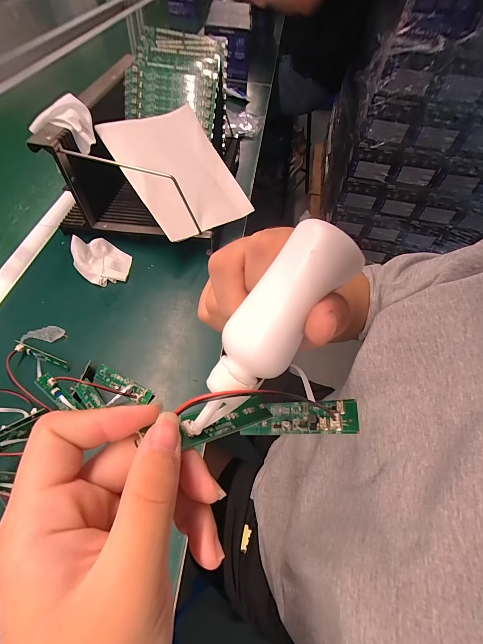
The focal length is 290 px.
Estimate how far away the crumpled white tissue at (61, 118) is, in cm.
45.3
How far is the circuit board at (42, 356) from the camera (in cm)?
39.5
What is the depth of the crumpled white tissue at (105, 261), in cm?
48.9
